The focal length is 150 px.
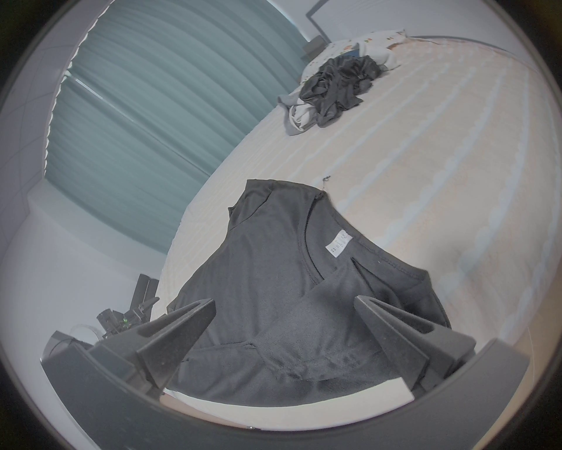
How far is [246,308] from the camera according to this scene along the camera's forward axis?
0.216 m

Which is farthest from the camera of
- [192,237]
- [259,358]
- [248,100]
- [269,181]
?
[248,100]

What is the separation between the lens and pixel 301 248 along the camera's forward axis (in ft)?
0.679

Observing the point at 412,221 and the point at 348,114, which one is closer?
the point at 412,221

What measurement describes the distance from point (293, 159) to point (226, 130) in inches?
53.19

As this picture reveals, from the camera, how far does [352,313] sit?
12.6cm

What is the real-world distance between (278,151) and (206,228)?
0.392m

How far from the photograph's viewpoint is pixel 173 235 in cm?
201.3

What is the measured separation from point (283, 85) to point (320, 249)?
5.488 ft

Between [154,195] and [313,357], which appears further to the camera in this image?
[154,195]

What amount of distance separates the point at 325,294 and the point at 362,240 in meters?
0.072

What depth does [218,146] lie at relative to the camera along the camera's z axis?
1.391 meters

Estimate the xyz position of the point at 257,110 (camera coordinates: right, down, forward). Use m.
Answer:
(-0.230, -1.106, 1.249)

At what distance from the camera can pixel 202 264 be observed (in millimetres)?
399

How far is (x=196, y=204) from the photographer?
1.055 m

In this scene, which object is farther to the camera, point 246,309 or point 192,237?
point 192,237

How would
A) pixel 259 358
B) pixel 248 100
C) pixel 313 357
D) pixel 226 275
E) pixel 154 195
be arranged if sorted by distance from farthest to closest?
pixel 154 195
pixel 248 100
pixel 226 275
pixel 259 358
pixel 313 357

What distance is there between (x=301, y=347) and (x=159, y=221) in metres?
2.403

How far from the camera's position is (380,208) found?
16.1 cm

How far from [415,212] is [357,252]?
7.7 cm

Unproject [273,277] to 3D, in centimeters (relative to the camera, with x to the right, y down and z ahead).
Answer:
(-1.1, 7.7, 21.6)

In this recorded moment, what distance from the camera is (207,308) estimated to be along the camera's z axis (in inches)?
3.13

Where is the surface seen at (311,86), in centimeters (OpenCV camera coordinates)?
(7.9, -35.3, 30.3)
